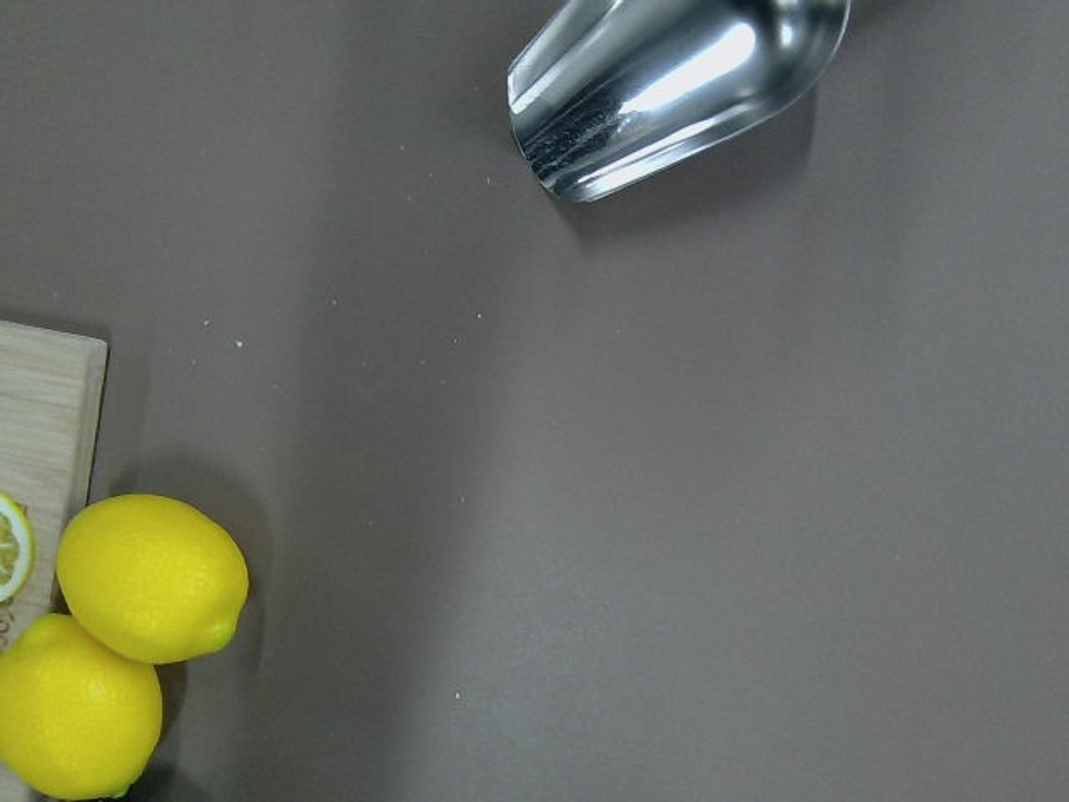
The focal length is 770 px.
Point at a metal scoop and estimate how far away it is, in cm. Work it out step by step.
Position in the image: (625, 87)
Opposite edges: (510, 100), (794, 100)
Apparent span = 794 - 510 = 284 px
Actual span ≈ 11.8 cm
Distance from the camera = focal length · actual span / apparent span = 770 · 11.8 / 284 = 32.0 cm
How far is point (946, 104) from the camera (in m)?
0.336
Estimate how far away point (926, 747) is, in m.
0.344
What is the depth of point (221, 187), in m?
0.370
